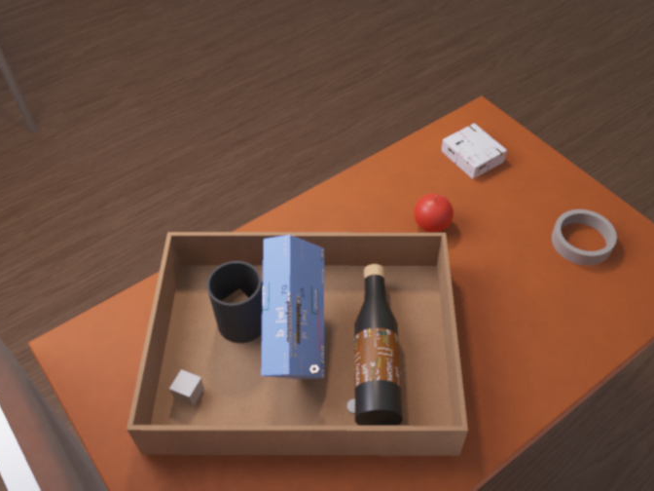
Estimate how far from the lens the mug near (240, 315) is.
About 36.4 in.
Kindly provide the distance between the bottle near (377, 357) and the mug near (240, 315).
About 7.4 in.
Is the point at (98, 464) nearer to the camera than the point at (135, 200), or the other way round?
The point at (98, 464).
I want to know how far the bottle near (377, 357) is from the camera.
About 35.1 in.
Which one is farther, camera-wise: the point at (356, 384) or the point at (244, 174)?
The point at (244, 174).
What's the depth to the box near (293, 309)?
About 34.6 in.
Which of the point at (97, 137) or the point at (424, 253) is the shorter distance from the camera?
The point at (424, 253).
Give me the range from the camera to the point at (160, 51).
About 99.7 in.
